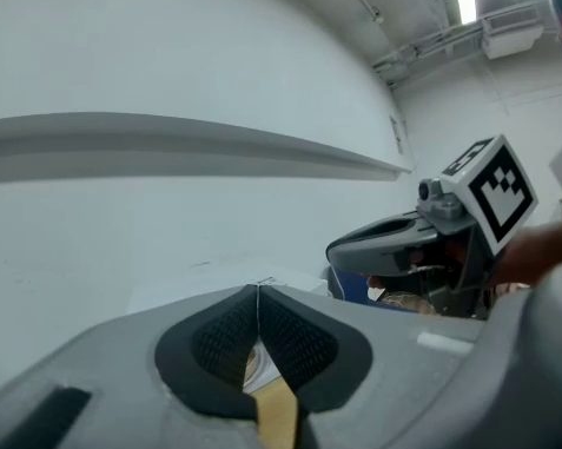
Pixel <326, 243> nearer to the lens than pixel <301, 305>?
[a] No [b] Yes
[a] No
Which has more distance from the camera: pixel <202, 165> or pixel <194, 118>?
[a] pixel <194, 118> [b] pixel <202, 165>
[b] pixel <202, 165>
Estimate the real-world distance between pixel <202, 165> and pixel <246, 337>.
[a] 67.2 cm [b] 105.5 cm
[a] 67.2 cm
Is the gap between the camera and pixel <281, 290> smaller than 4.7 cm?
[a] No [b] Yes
[a] No
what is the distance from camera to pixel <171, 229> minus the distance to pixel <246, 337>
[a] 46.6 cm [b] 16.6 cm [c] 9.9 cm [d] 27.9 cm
[a] 46.6 cm
